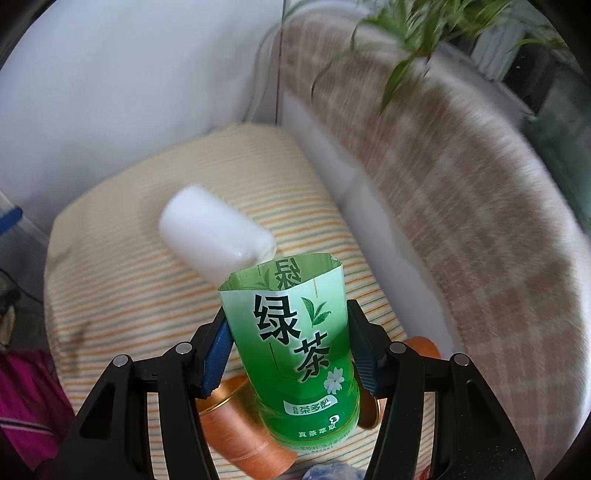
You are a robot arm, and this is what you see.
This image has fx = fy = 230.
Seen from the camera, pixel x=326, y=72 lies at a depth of 202 mm.
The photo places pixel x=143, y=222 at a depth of 247 mm.
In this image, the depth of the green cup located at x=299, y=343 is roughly 82 mm.
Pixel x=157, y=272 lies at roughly 222 mm from the camera.
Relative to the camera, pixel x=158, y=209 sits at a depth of 257 mm.
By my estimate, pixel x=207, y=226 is 178 mm from the camera.
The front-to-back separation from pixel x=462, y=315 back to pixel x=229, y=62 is 108 mm.
